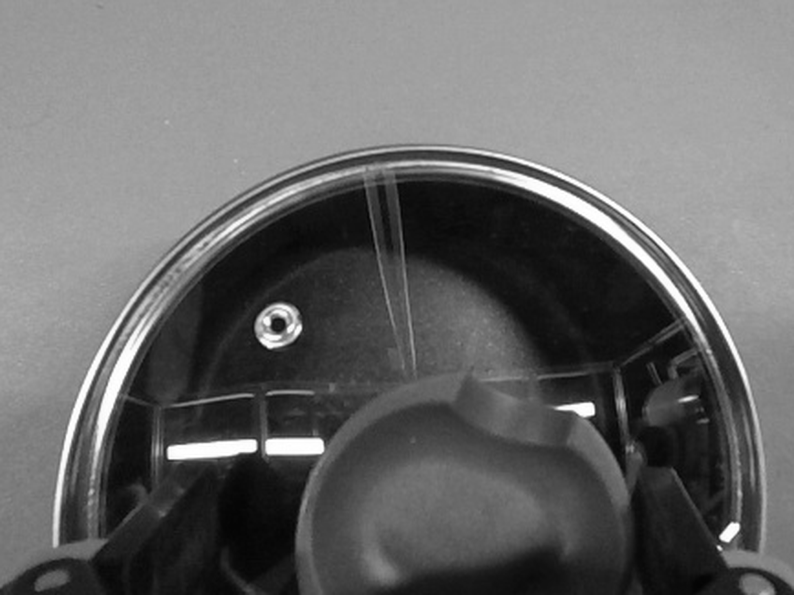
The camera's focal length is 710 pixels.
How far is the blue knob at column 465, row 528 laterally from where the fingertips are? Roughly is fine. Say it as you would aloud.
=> right: one centimetre
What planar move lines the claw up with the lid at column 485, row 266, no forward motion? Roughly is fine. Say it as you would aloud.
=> right: one centimetre, up: five centimetres
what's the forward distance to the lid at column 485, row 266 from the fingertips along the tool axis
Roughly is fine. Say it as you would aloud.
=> eight centimetres
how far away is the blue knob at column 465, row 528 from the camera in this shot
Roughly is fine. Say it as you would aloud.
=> thirteen centimetres
